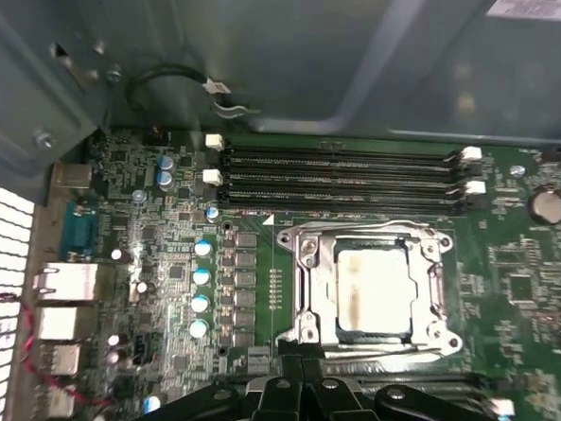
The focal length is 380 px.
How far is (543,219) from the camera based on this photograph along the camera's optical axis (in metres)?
0.226

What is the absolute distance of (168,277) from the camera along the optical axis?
20.2 centimetres

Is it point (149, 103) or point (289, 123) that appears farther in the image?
point (289, 123)

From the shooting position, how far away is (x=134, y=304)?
197mm

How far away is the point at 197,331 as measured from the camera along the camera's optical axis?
7.53 inches

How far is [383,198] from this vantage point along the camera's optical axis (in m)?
0.223

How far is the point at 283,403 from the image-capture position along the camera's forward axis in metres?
0.102

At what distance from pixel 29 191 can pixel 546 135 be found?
0.285 m

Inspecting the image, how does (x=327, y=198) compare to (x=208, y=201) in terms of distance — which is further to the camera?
(x=327, y=198)

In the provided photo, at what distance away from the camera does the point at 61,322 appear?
16.6 centimetres

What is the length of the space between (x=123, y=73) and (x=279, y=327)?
0.148 metres

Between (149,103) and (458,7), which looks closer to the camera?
(458,7)

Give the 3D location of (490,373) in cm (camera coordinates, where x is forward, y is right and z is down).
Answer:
(20.7, 11.8, 9.1)

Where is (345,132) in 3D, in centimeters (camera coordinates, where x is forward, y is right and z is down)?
(22.9, 4.0, -4.7)

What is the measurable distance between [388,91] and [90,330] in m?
0.190

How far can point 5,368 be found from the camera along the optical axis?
0.148 m

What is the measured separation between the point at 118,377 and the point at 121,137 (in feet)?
0.432

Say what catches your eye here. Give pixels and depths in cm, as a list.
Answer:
- cpu (373, 285): 20.4 cm
